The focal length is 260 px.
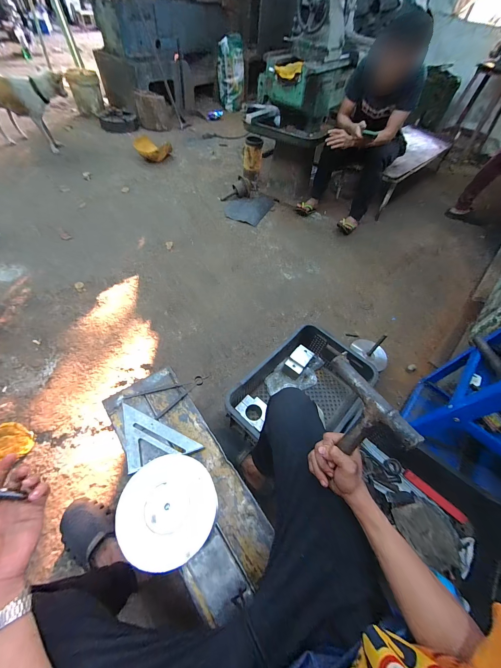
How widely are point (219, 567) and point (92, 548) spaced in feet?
1.312

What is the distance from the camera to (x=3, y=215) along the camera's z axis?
1.541 metres

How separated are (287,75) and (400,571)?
6.237 feet

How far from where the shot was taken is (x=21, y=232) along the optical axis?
4.941ft

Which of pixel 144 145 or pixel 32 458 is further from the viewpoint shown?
pixel 144 145

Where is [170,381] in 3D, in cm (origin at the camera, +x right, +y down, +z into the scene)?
(-23.1, 13.6, 73.9)

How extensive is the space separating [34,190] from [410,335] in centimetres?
247.4

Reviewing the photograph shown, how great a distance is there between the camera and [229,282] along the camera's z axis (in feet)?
4.570

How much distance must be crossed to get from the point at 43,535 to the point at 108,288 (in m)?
1.012

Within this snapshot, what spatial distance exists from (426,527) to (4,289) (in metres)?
1.982

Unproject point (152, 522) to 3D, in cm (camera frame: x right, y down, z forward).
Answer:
(-16.2, 31.2, 42.4)

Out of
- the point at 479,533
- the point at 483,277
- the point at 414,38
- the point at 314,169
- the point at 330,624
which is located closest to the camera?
the point at 330,624

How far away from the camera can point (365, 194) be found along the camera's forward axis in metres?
1.722

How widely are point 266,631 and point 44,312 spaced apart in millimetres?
1399

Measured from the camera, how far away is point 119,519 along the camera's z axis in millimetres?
420

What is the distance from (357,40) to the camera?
1.699 m

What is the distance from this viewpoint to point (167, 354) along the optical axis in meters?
1.125

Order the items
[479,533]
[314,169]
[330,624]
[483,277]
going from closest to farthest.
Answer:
1. [330,624]
2. [479,533]
3. [483,277]
4. [314,169]

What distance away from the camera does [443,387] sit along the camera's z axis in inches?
42.39

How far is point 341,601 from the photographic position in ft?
1.244

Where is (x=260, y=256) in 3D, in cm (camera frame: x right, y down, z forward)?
(6.2, -47.8, 157.0)

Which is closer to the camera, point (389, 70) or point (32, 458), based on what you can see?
point (32, 458)

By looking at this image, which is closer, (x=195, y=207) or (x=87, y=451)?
(x=87, y=451)
